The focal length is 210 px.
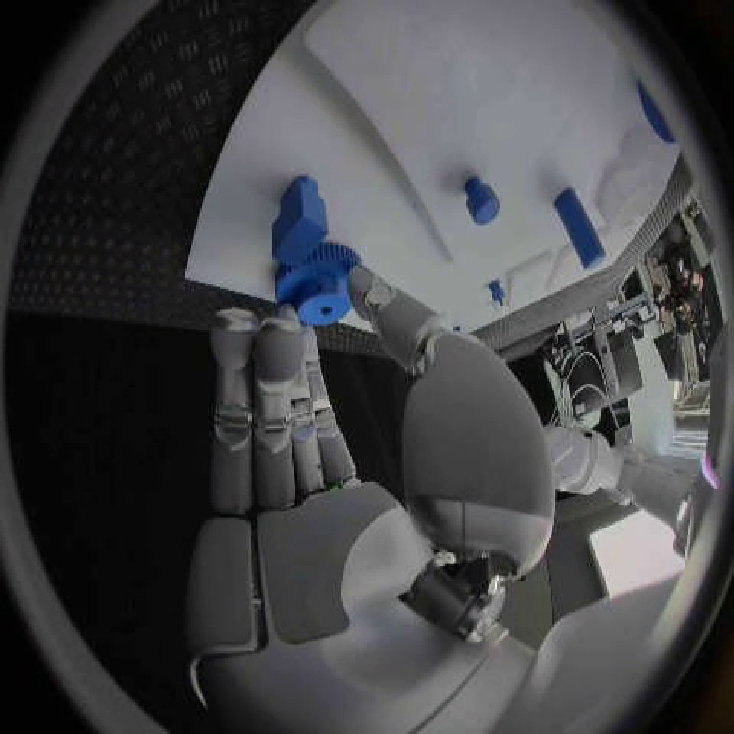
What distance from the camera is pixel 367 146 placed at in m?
0.062

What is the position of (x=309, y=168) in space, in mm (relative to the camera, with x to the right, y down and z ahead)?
(-20, -63, 66)

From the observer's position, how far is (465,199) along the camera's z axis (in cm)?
7.9

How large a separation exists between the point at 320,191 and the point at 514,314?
1.274 feet

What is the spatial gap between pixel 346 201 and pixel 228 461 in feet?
0.344

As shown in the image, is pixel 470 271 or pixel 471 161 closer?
pixel 471 161

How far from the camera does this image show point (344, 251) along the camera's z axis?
0.109m

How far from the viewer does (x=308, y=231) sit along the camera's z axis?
0.065 metres

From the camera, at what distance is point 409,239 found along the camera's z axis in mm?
116

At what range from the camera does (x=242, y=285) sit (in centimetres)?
11.6

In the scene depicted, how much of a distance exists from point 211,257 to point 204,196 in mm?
31

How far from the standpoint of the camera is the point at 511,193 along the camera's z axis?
0.076 m

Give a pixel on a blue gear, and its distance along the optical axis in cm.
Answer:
[312,262], 10.2 cm

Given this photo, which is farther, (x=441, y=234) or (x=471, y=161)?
(x=441, y=234)

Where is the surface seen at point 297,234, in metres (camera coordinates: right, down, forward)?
(-0.022, -0.037, 0.065)

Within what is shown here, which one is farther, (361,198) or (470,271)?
(470,271)

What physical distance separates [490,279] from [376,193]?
0.505 ft

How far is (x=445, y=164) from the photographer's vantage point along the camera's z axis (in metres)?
0.063
